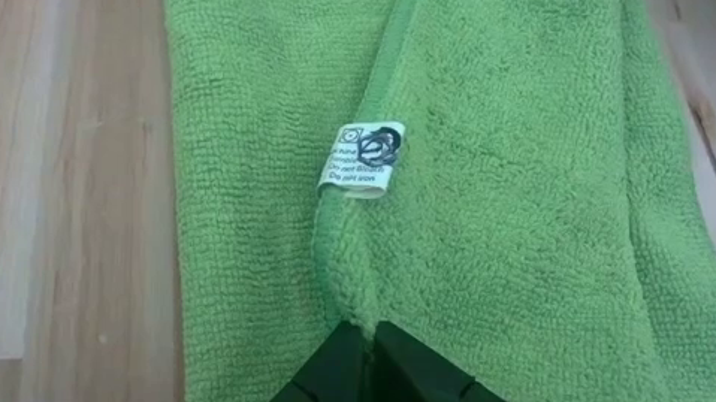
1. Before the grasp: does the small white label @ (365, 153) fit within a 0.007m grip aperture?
no
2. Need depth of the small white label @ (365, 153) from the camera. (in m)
Looks like 0.126m.
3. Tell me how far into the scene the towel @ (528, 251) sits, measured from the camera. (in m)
0.133m from the camera.
